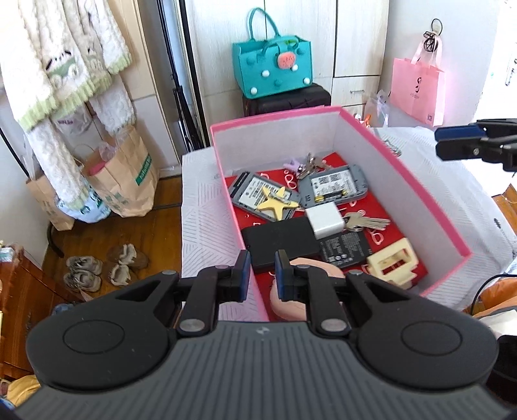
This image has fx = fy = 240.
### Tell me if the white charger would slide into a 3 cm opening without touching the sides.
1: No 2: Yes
1: No

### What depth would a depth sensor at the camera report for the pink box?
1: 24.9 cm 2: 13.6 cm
1: 24.9 cm

